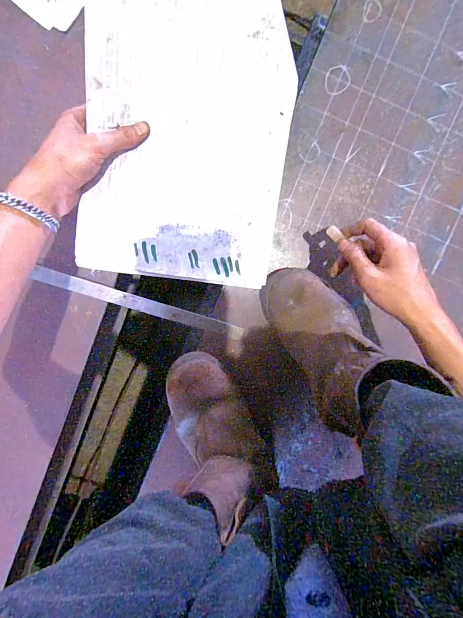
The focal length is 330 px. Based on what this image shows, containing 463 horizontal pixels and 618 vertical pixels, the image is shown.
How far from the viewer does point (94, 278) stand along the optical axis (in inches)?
18.85

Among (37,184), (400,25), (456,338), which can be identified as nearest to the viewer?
(37,184)

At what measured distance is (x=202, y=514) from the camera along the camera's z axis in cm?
32.4

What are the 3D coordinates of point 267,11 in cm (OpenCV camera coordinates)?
(3.3, -27.9, 29.4)

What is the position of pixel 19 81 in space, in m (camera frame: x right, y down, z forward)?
(-0.298, -0.319, 0.428)

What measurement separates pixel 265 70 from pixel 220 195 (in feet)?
0.42

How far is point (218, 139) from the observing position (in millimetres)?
345

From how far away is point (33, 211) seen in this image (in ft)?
0.90

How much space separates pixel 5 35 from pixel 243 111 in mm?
374

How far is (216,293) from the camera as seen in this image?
19.85 inches

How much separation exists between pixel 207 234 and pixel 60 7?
387 mm

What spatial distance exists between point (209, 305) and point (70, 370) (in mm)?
239

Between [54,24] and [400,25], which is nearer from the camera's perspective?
[54,24]

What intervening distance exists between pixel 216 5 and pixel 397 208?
36.3cm

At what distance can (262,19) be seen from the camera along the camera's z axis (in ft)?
0.97

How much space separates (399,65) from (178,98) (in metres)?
0.36

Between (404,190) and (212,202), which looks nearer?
(212,202)

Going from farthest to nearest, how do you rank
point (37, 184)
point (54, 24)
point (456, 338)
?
point (54, 24), point (456, 338), point (37, 184)

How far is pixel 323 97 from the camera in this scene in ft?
1.53

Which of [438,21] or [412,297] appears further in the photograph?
[438,21]

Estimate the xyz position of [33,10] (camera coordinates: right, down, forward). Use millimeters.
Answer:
(-265, -399, 402)

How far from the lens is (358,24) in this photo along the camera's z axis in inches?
17.90

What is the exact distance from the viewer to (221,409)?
0.47 meters
